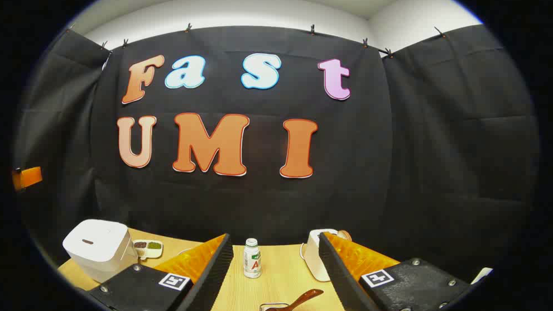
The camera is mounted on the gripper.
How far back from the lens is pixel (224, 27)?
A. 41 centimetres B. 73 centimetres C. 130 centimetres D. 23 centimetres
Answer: B
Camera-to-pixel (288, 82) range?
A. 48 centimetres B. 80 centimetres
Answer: B
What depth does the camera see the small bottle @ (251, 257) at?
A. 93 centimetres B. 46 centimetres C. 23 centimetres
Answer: B
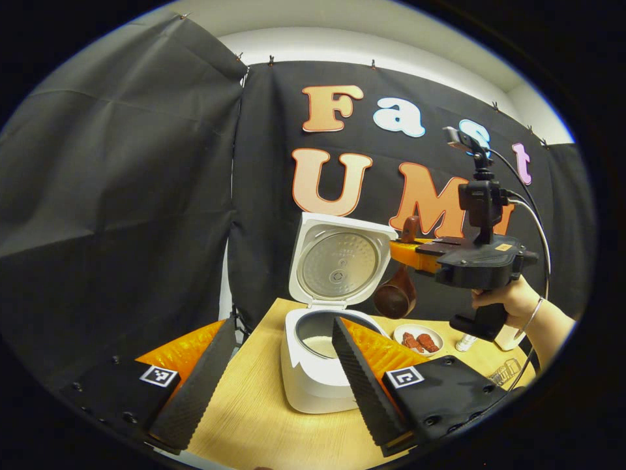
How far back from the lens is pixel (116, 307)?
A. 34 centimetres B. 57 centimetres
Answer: A
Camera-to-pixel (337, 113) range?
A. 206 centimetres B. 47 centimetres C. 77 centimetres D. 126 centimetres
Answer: C
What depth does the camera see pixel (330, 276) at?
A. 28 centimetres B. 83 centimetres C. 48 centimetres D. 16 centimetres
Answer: C
